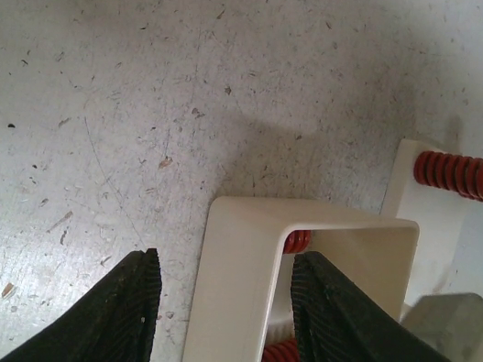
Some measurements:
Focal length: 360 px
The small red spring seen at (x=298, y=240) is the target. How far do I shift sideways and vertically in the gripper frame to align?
1.7 inches to the right, 3.0 inches down
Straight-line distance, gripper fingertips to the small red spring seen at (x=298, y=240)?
~5.4 inches
